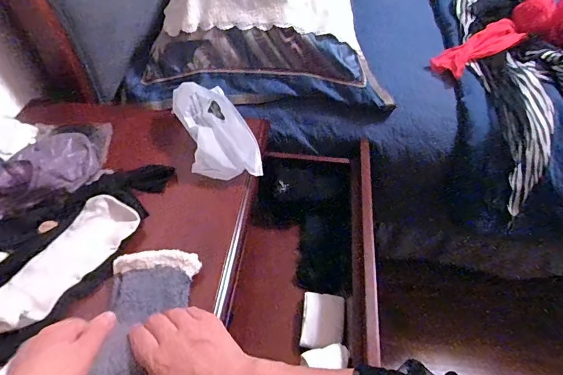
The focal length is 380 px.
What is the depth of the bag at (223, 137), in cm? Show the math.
Edge pixels: (194, 82), (225, 181)
Physical size ≈ 17.6 cm
Apparent size = √((225 - 194)² + (181 - 82)²) = 104 px
Distance = focal length × physical size / apparent size = 380 × 17.6 / 104 = 64.3 cm
